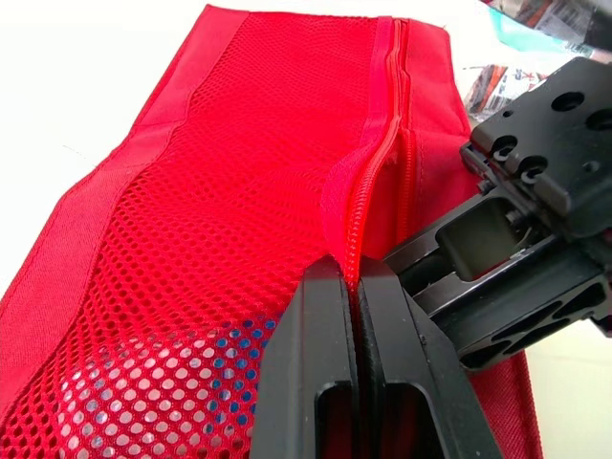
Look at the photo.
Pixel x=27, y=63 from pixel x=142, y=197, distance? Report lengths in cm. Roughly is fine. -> ~19 cm.
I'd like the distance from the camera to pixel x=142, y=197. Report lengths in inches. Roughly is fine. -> ~6 in.
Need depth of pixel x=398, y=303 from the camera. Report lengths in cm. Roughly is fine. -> ~7 cm.
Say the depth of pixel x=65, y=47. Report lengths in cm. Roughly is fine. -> ~26 cm.
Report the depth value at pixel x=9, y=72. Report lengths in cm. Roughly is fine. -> ~24 cm.
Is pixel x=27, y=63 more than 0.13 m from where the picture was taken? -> Yes.
